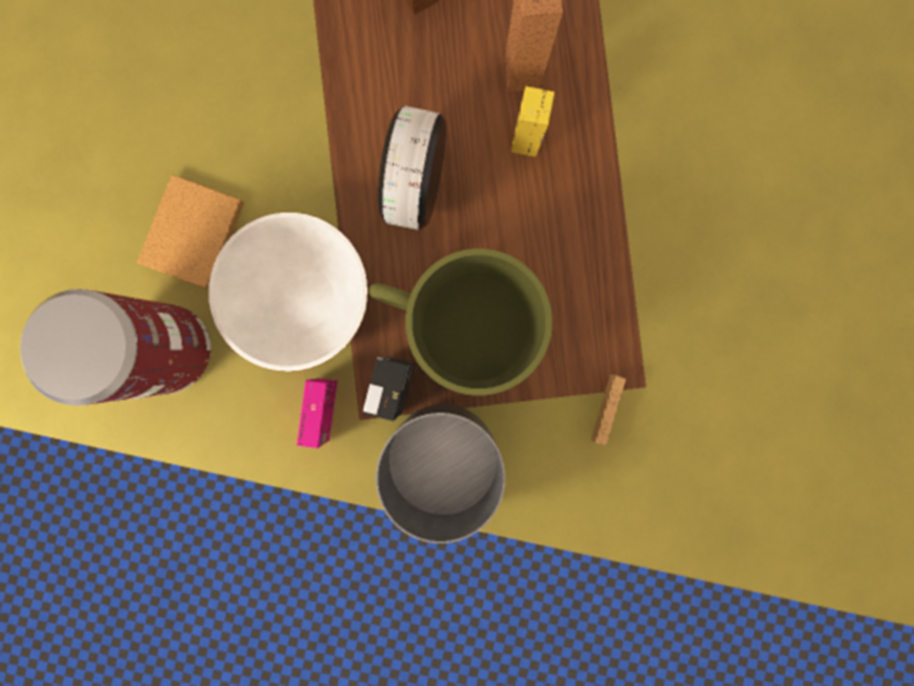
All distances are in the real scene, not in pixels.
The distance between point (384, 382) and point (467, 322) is 0.095 metres.
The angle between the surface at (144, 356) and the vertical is 0°.
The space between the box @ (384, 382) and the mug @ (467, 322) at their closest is 0.008 metres.
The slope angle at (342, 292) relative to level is 33°.
